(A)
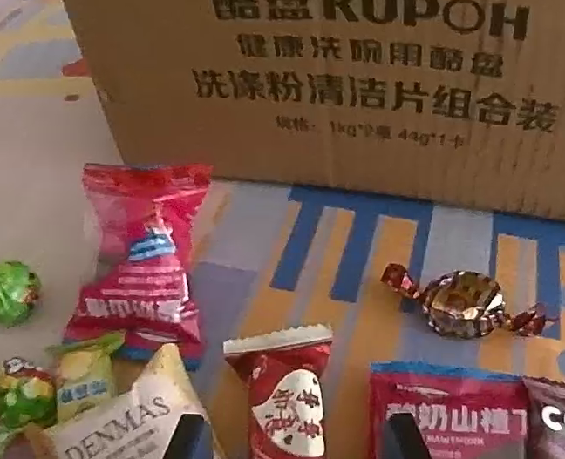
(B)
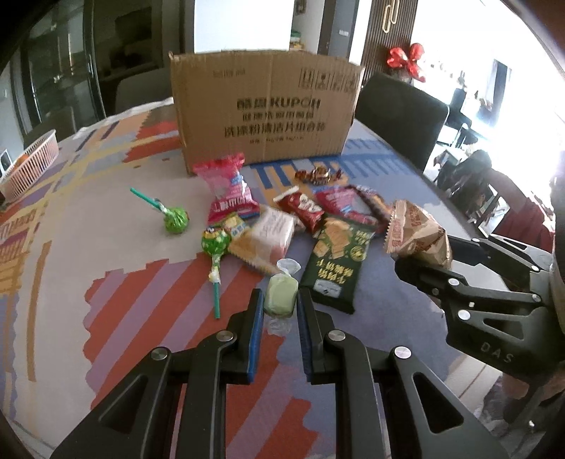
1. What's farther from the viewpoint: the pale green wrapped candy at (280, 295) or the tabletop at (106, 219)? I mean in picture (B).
tabletop
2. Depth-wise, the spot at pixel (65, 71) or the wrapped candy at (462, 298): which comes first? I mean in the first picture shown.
wrapped candy at (462, 298)
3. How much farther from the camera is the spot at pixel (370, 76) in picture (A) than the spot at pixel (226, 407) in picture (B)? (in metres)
0.065
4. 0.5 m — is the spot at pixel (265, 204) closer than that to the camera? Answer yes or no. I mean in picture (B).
Yes
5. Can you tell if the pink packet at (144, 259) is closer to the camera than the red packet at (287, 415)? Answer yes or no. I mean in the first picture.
No
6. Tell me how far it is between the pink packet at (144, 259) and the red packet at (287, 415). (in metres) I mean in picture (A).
0.072
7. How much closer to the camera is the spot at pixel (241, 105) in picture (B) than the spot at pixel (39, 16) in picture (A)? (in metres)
0.254
